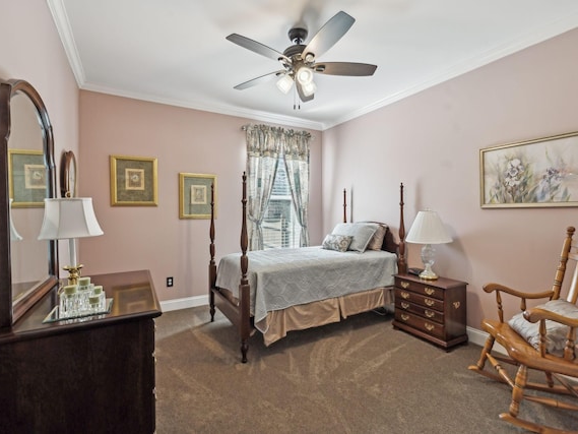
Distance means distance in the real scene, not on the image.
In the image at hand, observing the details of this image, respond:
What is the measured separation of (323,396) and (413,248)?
6.87ft

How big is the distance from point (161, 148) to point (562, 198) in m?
4.08

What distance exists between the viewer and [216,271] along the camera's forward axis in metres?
3.50

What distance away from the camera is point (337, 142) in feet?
15.4

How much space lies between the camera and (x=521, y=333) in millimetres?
1976

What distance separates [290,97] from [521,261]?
3.00 metres

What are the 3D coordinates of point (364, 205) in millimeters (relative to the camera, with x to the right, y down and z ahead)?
(1072, -160, 4229)

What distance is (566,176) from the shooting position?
2314mm

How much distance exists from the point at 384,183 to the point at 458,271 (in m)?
1.40

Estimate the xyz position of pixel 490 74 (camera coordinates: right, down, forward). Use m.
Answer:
(1.87, -1.33, 2.77)

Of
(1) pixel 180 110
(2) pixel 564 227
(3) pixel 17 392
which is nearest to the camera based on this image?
(3) pixel 17 392

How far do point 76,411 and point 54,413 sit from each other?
8cm

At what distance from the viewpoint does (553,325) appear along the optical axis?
6.19 ft

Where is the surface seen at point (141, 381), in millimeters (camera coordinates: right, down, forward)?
(-672, 750, 1338)

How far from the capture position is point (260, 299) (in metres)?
2.62

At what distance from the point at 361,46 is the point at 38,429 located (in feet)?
10.5

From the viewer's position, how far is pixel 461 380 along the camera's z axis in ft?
7.37

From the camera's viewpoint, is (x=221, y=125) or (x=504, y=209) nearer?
(x=504, y=209)

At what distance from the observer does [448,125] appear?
10.3 feet

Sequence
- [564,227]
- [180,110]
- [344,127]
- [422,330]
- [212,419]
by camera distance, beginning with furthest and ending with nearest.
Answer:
1. [344,127]
2. [180,110]
3. [422,330]
4. [564,227]
5. [212,419]

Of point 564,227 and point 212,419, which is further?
point 564,227

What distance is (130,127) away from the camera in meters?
3.56
